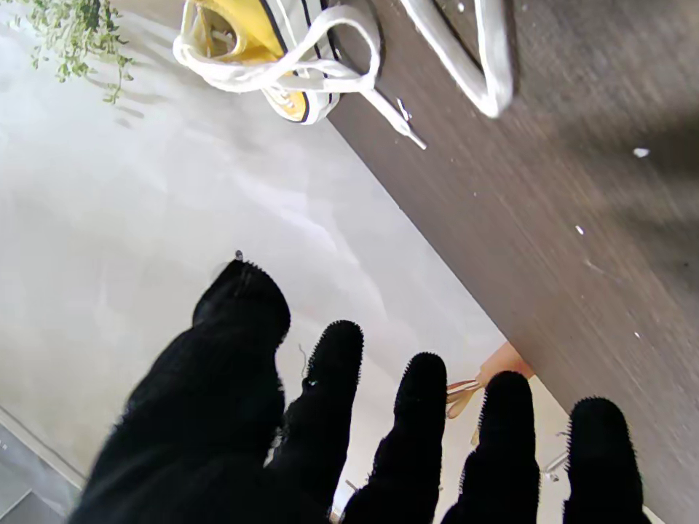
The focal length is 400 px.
### Tell me the distance from the viewpoint to the spot at (694,337).
(A) 3 inches (B) 5 inches
B

### If you measured straight from the spot at (472,32) to the spot at (164,193) with a ruler, what would you get?
(A) 17 inches (B) 31 inches (C) 58 inches
A

### Estimate the camera's range to the spot at (164,193).
(A) 13 inches (B) 19 inches
B

### is the spot at (77,453) nearer to camera compared to the spot at (657,303)
(A) Yes (B) No
B

### How far back from the lens is the spot at (472,32)?
(A) 11 inches (B) 5 inches (C) 3 inches (D) 1 inch
B

